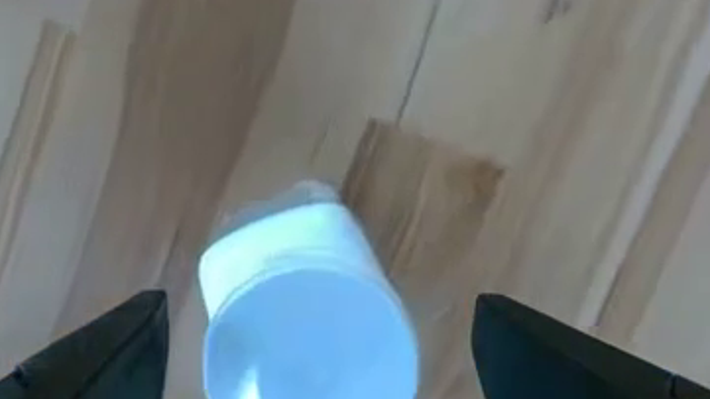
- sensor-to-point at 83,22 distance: 18.1cm
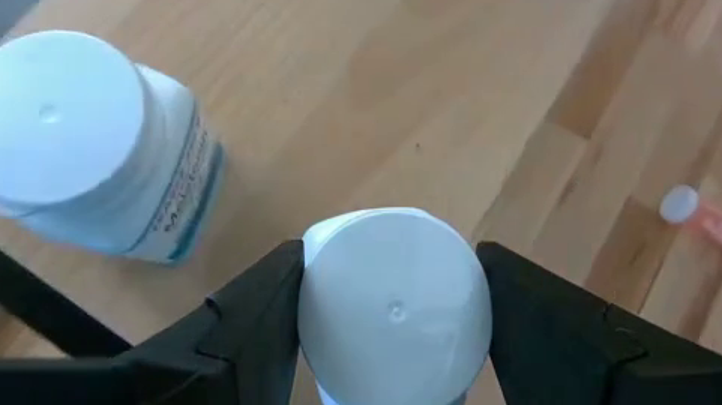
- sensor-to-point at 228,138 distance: 18.7cm
